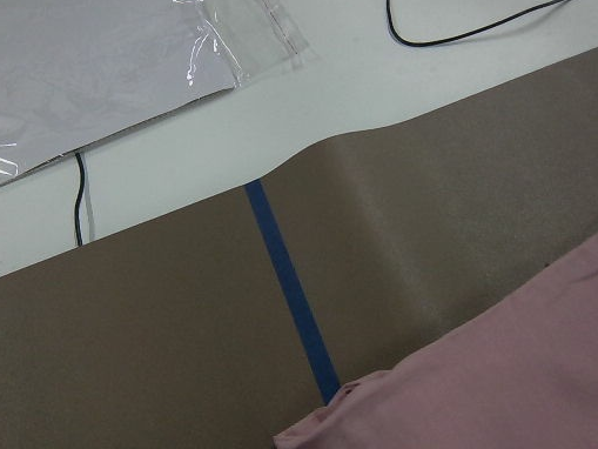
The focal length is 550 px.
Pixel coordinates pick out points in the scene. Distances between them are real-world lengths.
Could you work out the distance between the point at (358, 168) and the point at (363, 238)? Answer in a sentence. That's roughly 4.6 cm.
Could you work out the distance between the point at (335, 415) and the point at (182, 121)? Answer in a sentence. That's roughly 34.5 cm.
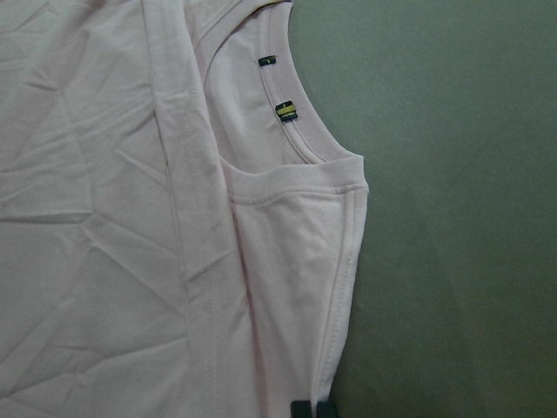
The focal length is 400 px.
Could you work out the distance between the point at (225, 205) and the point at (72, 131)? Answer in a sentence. That's roughly 13.6 cm.
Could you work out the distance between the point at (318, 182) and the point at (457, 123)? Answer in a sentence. That's roughly 9.9 cm.
